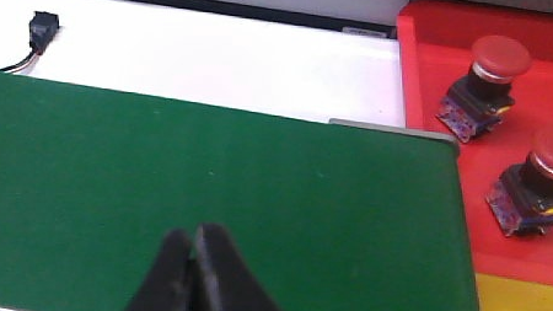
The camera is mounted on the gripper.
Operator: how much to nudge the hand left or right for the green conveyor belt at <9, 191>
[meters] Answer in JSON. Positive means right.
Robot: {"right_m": -0.102}
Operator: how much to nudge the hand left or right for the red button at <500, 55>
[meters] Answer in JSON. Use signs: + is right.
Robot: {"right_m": 0.202}
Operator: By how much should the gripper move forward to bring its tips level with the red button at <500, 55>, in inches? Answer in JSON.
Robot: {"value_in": 11.7}
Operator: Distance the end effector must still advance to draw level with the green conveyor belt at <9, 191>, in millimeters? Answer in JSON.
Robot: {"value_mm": 194}
